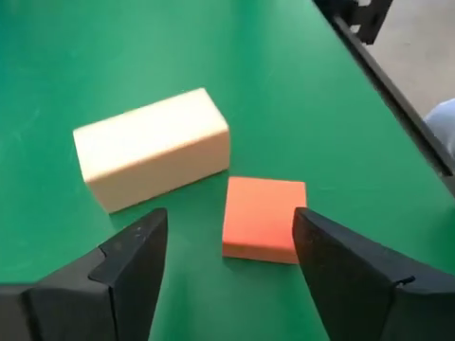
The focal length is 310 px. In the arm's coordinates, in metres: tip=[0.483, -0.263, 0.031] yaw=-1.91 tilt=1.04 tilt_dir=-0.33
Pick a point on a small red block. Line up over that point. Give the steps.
Small red block: at (264, 220)
Going straight down, the gripper lands at: (229, 230)
Offset right in the picture ~ 0.013 m
Offset up in the picture ~ 0.003 m
Picture right, in the arm's axes = (cos(yaw), sin(yaw)) = (cos(-1.91), sin(-1.91)) = (-0.333, -0.943)
Picture up, in the arm's axes = (-sin(yaw), cos(yaw)) = (0.943, -0.333)
Move = offset right * picture right + offset up * picture up = 0.013 * (-0.333, -0.943) + 0.003 * (0.943, -0.333) = (-0.002, -0.013) m
Target = tip + move = (0.483, -0.263) + (-0.002, -0.013) = (0.481, -0.276) m
Distance to move = sqrt((-0.002)**2 + (-0.013)**2) = 0.013 m
Lined up before moving (within 0.02 m)? 0.013 < 0.02, so yes
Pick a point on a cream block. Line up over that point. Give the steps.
Cream block: at (152, 147)
Going straight down, the gripper lands at: (229, 230)
Offset right in the picture ~ -0.030 m
Offset up in the picture ~ 0.030 m
Picture right, in the arm's axes = (cos(yaw), sin(yaw)) = (cos(-1.91), sin(-1.91)) = (-0.333, -0.943)
Picture up, in the arm's axes = (-sin(yaw), cos(yaw)) = (0.943, -0.333)
Move = offset right * picture right + offset up * picture up = -0.030 * (-0.333, -0.943) + 0.030 * (0.943, -0.333) = (0.038, 0.018) m
Target = tip + move = (0.483, -0.263) + (0.038, 0.018) = (0.521, -0.245) m
Distance to move = sqrt(0.038**2 + 0.018**2) = 0.042 m
Lined up before moving (within 0.02 m)? 0.042 >= 0.02, so no
